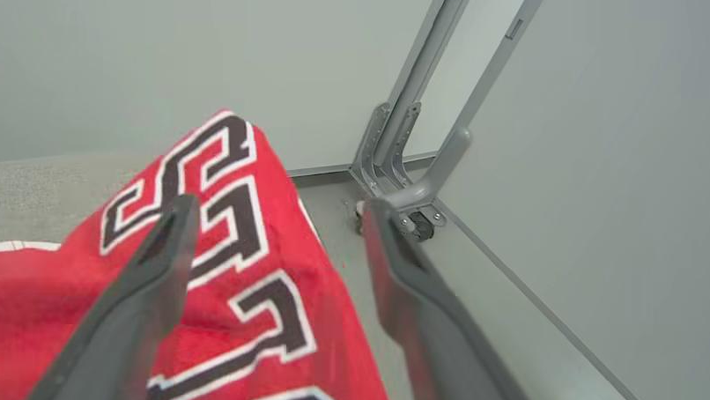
Query: Which is farther from the spot the photo was taken from, the spot at (x=18, y=122) or the spot at (x=250, y=47)?
a) the spot at (x=18, y=122) b) the spot at (x=250, y=47)
Result: b)
Query: How far is the spot at (x=55, y=55) from where the picture was taken?
a) 50 centimeters b) 28 centimeters
Result: a)
Query: Let me know the depth of the spot at (x=170, y=174).
a) 59 centimeters b) 30 centimeters c) 16 centimeters d) 8 centimeters
Result: c)
Query: Find the distance between the spot at (x=151, y=192) and the camera.
a) 31 centimeters b) 16 centimeters
Result: b)
Query: From where this photo was taken, how far away is the spot at (x=396, y=152)?
a) 203 centimeters b) 103 centimeters
Result: b)
Query: how far the spot at (x=363, y=118) from the spot at (x=170, y=174)
a) 30 centimeters b) 19 centimeters c) 81 centimeters d) 50 centimeters
Result: c)
Query: How far away from the viewer does the spot at (x=363, y=118) sit?
a) 314 centimeters b) 52 centimeters c) 95 centimeters d) 172 centimeters
Result: c)
Query: The spot at (x=55, y=55) to the spot at (x=18, y=122), how far?
a) 11 centimeters b) 19 centimeters
Result: a)
